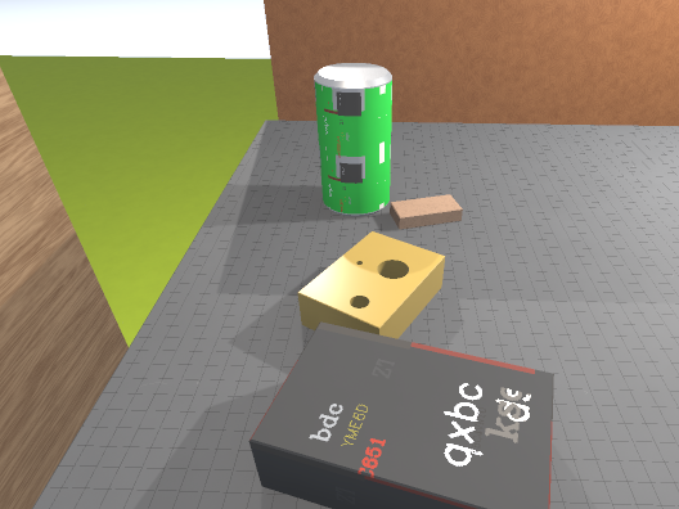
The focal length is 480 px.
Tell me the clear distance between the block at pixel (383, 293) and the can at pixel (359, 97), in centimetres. About 7 centimetres.
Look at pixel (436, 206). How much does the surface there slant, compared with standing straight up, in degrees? About 88 deg.
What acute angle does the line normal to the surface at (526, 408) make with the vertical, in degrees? About 0 deg.
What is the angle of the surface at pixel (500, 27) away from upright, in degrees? About 0 deg.
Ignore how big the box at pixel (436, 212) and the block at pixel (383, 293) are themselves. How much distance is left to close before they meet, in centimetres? About 5 centimetres.
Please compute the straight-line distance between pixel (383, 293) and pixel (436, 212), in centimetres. About 15 centimetres.
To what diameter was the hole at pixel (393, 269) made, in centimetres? About 2 centimetres.
